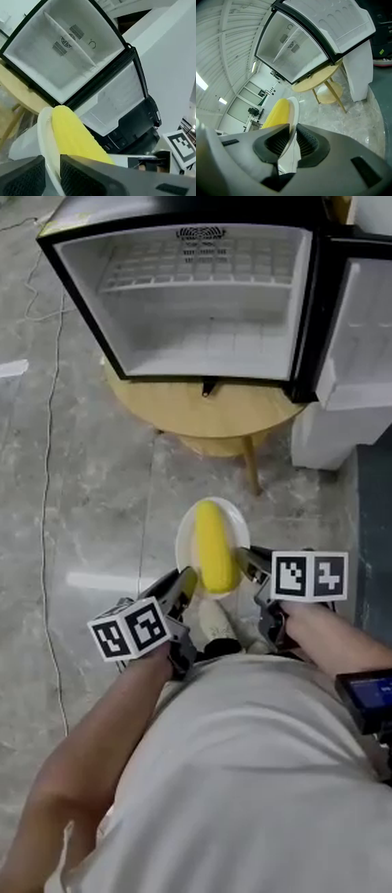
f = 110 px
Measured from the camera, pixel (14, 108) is 77.6 centimeters away.
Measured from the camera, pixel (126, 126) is 117.0 centimeters away.
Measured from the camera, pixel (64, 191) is 9.2 centimeters away.
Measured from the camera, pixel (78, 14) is 55.3 centimeters away.
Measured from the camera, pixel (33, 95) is 44.7 centimeters away.
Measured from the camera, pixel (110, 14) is 269.6 centimeters away.
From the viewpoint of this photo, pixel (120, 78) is 57.3 centimeters away.
